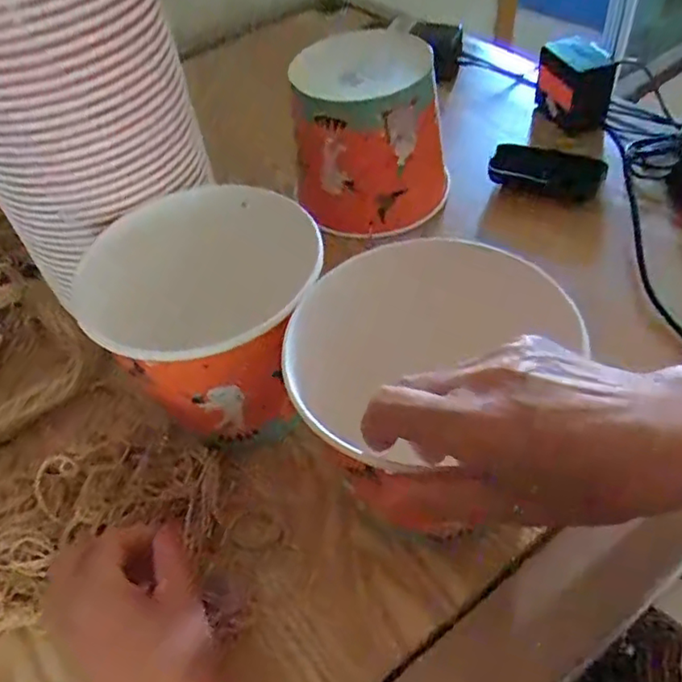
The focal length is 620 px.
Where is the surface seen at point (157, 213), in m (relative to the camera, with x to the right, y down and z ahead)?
(-0.145, -0.101, 0.490)

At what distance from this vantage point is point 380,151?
1.840 ft

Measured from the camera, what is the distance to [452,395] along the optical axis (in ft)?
0.856

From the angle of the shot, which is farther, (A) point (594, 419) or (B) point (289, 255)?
(B) point (289, 255)

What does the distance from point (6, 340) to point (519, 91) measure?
0.640 meters

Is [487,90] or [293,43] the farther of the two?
[293,43]

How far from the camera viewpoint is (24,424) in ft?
1.590

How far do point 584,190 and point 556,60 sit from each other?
0.628ft

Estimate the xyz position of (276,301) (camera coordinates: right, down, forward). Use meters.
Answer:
(-0.058, -0.035, 0.554)

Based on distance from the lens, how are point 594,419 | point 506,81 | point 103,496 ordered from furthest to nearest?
point 506,81 → point 103,496 → point 594,419

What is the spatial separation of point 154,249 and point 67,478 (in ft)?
0.633

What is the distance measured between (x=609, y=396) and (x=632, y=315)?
1.377ft

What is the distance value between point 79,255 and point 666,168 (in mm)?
555

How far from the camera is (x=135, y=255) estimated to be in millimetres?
519

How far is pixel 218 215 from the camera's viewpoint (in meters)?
0.490

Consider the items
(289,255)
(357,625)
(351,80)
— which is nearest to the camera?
(357,625)

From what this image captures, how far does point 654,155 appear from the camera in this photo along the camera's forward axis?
620mm

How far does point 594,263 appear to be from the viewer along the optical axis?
606mm

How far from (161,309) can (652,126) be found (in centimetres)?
53.2

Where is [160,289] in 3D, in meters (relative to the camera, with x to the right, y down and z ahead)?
(-0.157, -0.045, 0.541)

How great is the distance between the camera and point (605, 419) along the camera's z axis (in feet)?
0.802

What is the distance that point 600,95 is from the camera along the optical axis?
800 mm
